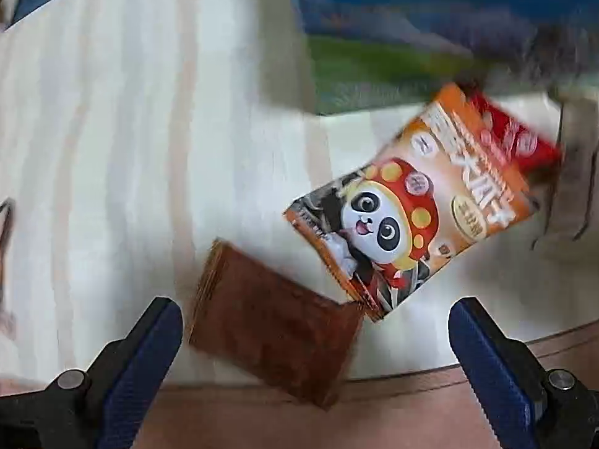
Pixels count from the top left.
(1) Suppose a tracker confused the two and placed the brown packet at column 257, row 321 at the orange panda packet at column 443, row 187's location. In the image, is its error toward the left or right?
(a) right
(b) left
Solution: (a)
(2) From the camera's view, does putting your hand on the right side of the brown packet at column 257, row 321 and pushing move the brown packet at column 257, row 321 toward the orange panda packet at column 443, row 187?
(a) yes
(b) no
Solution: (b)
(3) Would the pale striped cloth at column 141, row 122 be cut away before the middle if you cropped the photo bit by bit from its right side?
(a) no
(b) yes
Solution: (a)
